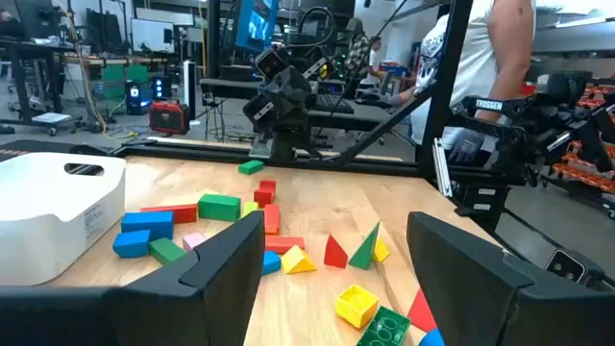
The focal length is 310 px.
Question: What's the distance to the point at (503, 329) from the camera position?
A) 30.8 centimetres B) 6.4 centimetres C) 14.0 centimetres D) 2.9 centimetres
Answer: B)

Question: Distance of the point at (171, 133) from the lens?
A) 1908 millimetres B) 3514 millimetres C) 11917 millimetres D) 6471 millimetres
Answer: B)

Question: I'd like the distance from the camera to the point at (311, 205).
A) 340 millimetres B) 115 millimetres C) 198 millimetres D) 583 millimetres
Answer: D)

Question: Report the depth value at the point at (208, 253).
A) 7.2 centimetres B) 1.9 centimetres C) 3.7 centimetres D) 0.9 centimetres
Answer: A)

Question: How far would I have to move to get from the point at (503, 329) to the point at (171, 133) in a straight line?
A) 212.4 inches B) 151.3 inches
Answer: B)

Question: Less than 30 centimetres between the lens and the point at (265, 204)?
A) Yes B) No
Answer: B)

